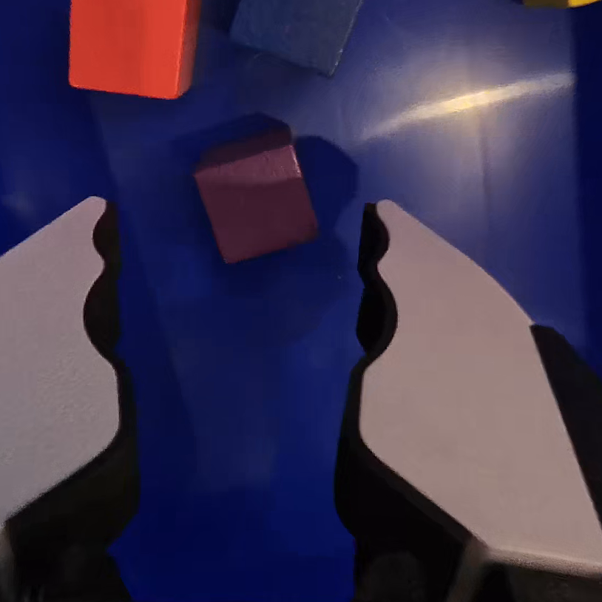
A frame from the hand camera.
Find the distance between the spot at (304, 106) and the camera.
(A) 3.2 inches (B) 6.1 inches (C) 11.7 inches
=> B
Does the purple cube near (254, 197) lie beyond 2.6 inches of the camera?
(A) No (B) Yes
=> B
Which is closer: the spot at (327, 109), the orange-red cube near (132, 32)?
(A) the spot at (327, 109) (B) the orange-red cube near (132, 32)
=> B
